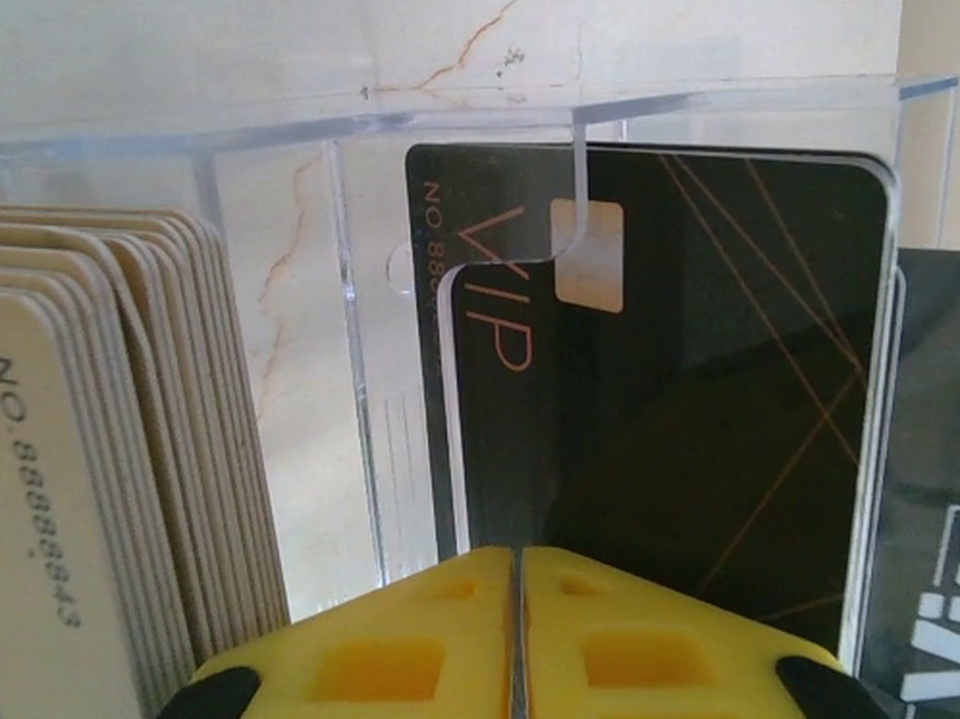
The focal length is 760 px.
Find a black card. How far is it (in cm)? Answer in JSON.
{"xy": [671, 436], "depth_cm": 7.9}
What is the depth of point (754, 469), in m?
0.076
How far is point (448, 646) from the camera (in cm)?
6.8
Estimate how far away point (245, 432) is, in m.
0.076
